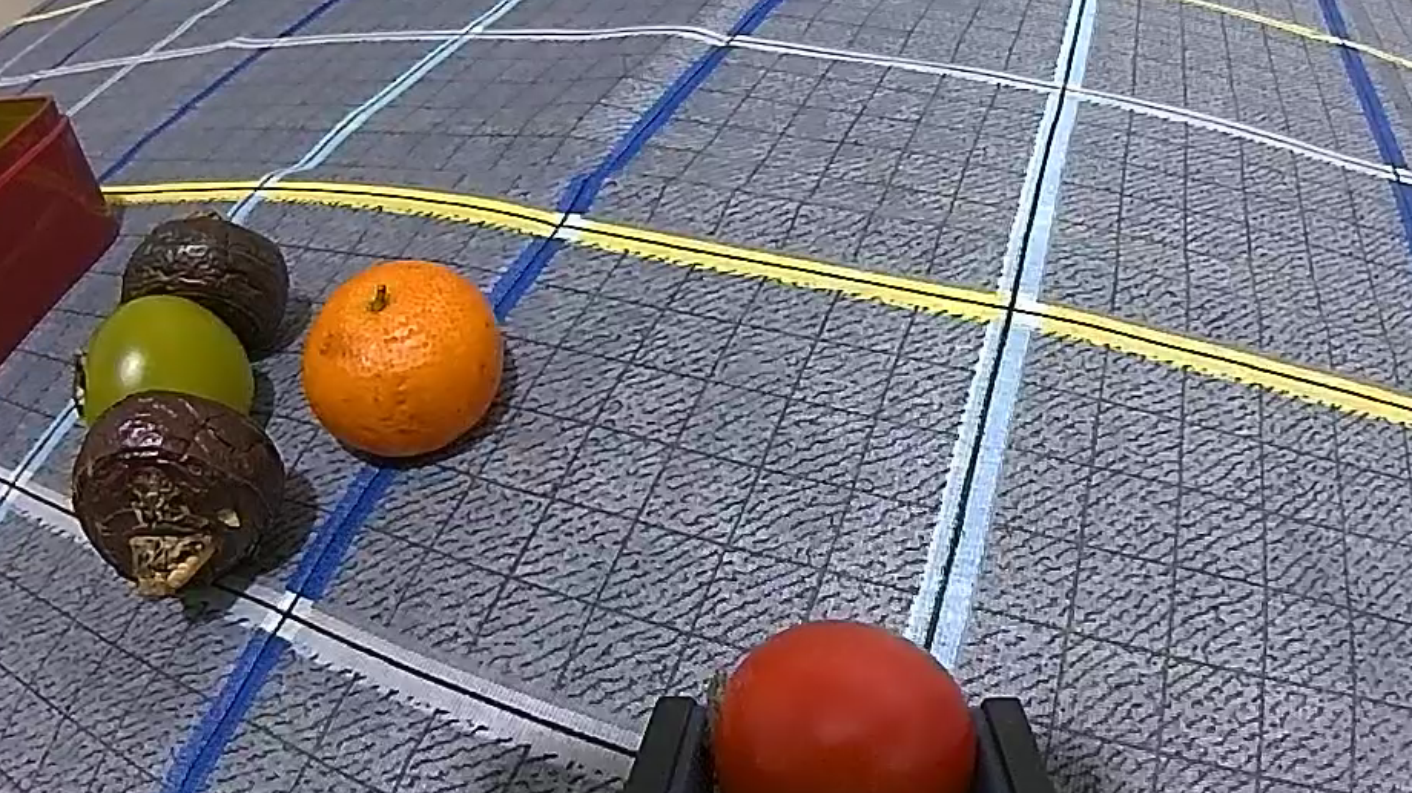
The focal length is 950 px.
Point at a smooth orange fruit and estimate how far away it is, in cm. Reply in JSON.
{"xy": [407, 348], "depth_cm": 14.7}
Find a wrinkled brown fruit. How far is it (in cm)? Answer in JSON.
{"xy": [177, 486], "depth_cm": 12.2}
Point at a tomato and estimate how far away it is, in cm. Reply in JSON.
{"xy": [841, 743], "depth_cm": 10.2}
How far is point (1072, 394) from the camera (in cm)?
17.2
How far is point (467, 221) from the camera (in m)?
0.210
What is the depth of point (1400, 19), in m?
0.325
